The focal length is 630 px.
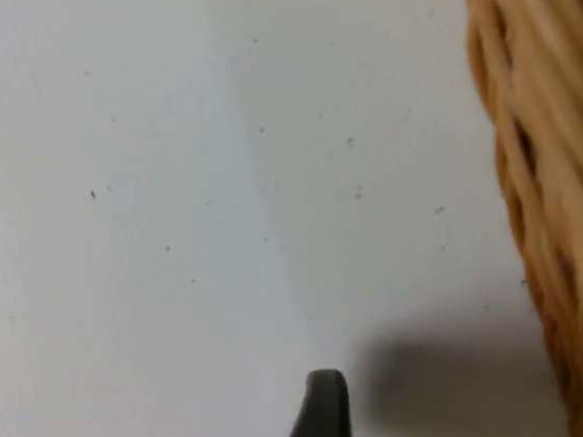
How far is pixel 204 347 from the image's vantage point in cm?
13.5

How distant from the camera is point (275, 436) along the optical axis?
0.14 metres

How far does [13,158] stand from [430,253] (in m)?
0.09

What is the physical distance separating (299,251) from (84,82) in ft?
0.19

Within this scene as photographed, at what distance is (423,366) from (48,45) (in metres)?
0.10

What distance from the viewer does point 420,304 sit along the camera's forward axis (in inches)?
5.42

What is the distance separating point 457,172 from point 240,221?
4.8 centimetres

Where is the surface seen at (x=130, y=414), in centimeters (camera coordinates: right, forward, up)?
(-3.3, 13.2, -4.1)

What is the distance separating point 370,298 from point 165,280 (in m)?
0.04

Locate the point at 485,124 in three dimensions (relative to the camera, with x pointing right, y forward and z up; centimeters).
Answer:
(4.2, 13.8, 2.0)

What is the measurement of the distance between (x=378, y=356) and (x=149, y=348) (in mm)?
49

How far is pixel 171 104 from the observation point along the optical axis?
134 mm

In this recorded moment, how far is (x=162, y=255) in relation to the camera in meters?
0.13

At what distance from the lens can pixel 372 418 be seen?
0.448 ft

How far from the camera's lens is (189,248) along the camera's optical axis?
5.29 inches

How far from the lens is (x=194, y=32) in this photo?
0.445 feet

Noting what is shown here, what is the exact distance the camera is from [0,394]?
0.419 ft

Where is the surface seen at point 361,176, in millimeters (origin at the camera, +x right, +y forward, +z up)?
(15, 137, 9)
